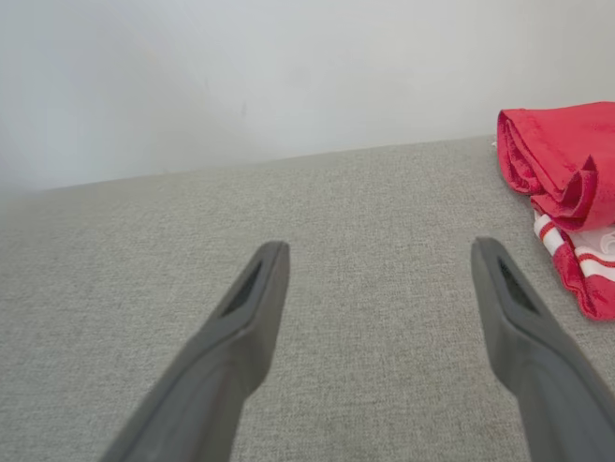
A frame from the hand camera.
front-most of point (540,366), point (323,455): Point (540,366).
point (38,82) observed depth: 0.562 m.
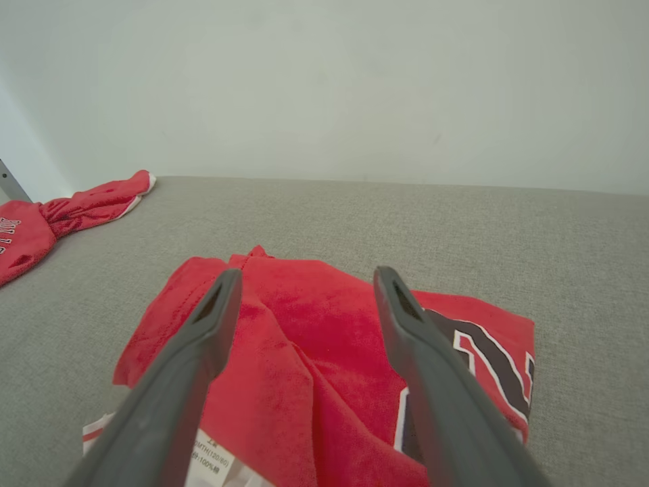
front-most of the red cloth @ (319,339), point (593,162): The red cloth @ (319,339).
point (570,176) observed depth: 0.459 m.
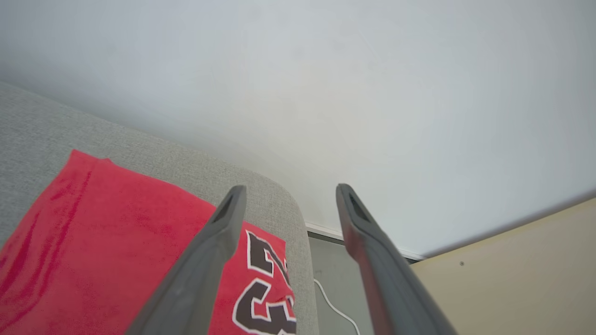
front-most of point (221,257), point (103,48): Point (221,257).
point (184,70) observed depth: 0.293 m.
